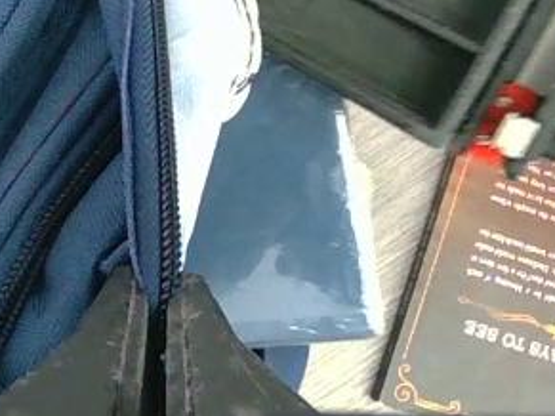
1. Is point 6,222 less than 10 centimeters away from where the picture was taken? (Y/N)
N
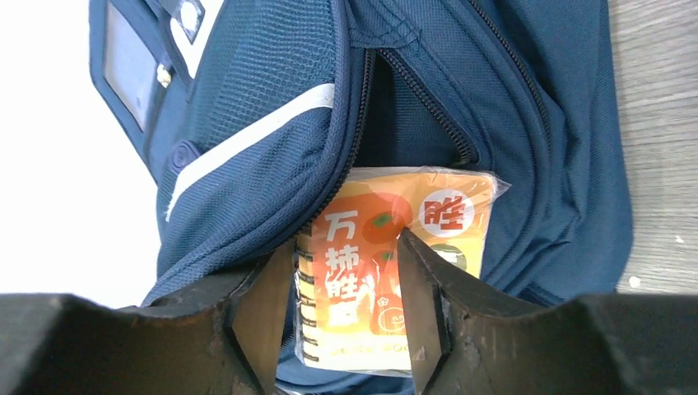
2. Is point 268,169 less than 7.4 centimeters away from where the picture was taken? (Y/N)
N
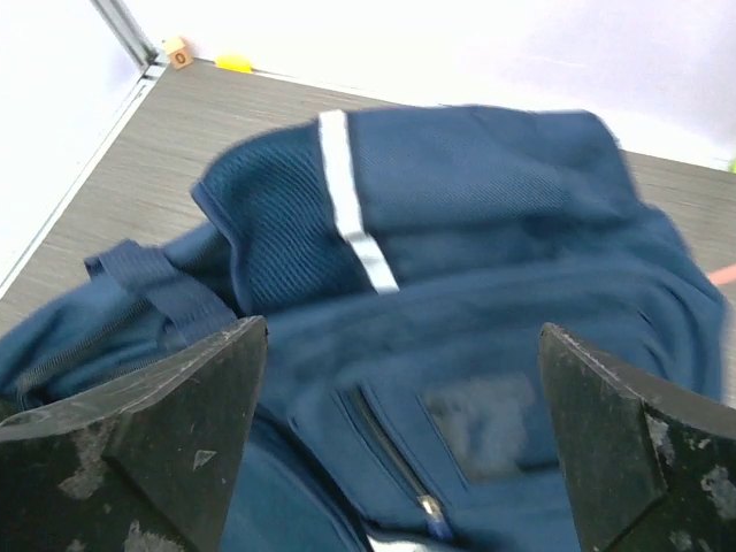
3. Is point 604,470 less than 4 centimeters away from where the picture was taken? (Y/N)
N
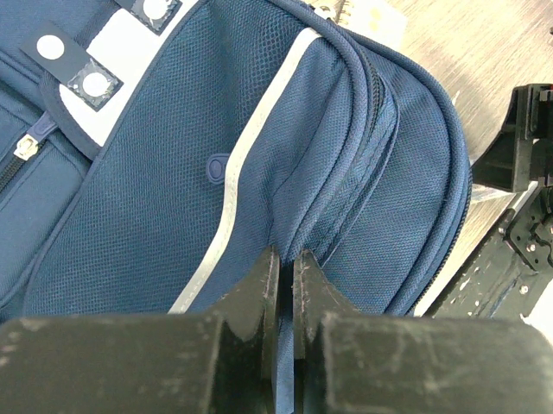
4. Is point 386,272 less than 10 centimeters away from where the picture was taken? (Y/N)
N
